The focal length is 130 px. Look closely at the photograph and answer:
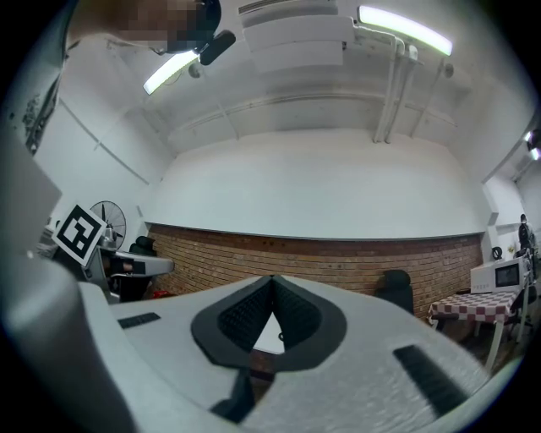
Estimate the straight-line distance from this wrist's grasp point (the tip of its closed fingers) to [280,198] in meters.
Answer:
1.214

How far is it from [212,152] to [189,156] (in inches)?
26.87

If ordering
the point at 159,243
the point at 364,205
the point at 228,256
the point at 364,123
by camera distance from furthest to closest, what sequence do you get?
the point at 159,243 > the point at 364,123 > the point at 228,256 > the point at 364,205

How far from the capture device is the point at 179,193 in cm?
179.6

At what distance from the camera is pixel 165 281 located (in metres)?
1.330

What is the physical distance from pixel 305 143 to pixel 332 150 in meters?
0.384

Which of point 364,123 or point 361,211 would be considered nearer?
point 361,211

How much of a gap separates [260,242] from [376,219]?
1.139 m

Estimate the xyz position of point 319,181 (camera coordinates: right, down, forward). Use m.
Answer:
(0.493, -0.340, 1.276)

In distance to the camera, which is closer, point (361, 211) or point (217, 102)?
point (361, 211)

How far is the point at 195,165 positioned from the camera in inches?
79.65

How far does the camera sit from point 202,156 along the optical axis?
2094 mm

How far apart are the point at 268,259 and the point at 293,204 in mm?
591

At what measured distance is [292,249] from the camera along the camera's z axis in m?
1.185

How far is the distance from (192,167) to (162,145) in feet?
4.022

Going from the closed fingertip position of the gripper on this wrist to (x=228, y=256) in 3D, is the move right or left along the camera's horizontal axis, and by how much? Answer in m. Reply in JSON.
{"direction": "left", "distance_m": 0.465}

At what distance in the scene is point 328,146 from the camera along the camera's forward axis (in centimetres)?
146.6

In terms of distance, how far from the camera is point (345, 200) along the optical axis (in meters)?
1.121

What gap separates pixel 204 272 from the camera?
1.271 meters

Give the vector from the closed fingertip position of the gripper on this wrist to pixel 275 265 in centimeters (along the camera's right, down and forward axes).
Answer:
(4.2, 43.5, 104.7)

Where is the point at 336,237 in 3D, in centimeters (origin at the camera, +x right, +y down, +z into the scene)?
(53.9, 20.0, 100.4)

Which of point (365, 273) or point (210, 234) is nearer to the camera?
point (365, 273)

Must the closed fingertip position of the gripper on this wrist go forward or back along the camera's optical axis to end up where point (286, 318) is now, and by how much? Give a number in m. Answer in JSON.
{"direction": "back", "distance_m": 0.024}

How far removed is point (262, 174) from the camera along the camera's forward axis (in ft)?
4.920

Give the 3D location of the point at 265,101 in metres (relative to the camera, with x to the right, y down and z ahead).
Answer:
(-0.092, -1.605, 1.466)

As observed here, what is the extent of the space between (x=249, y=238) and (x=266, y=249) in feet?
0.744

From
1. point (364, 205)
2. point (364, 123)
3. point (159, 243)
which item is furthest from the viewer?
point (159, 243)
